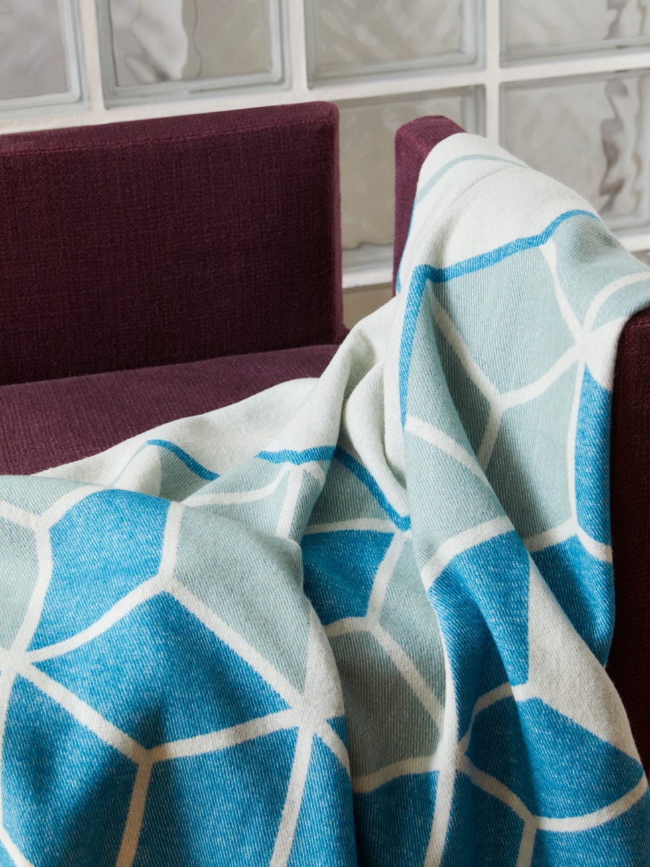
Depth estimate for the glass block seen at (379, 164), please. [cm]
155

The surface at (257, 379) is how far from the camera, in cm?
113

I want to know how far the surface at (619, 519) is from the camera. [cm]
79

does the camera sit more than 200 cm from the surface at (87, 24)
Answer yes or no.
No

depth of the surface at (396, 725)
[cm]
79

